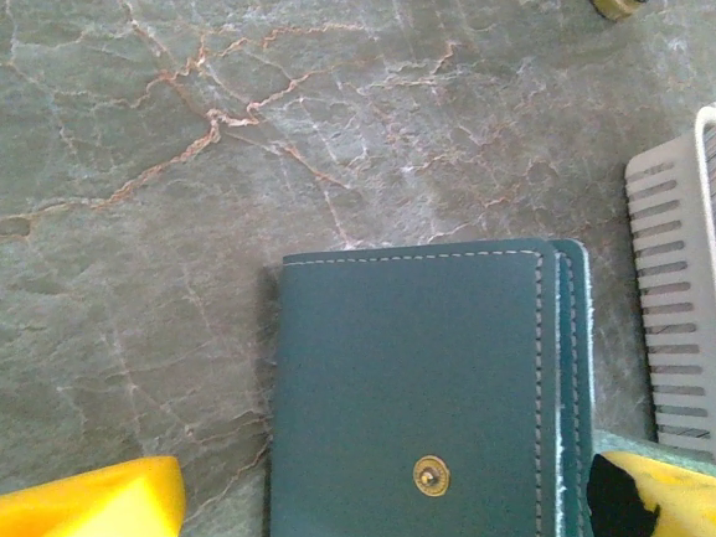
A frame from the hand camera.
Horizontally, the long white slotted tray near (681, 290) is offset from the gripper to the right.
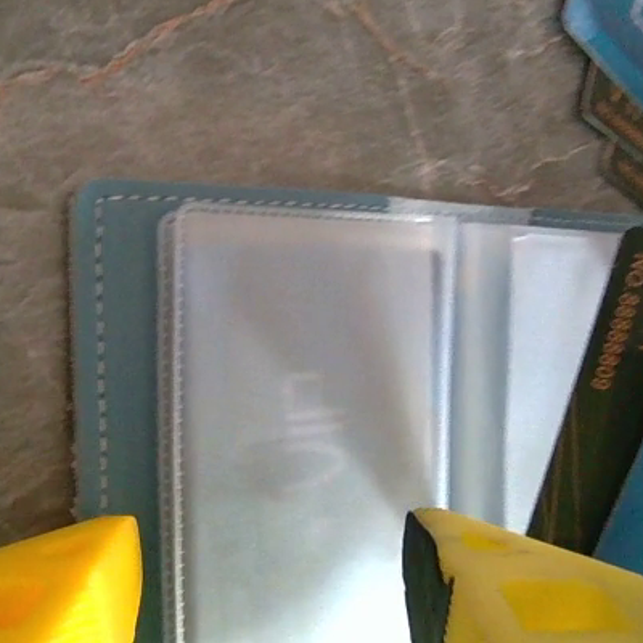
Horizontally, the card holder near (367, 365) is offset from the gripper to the right.
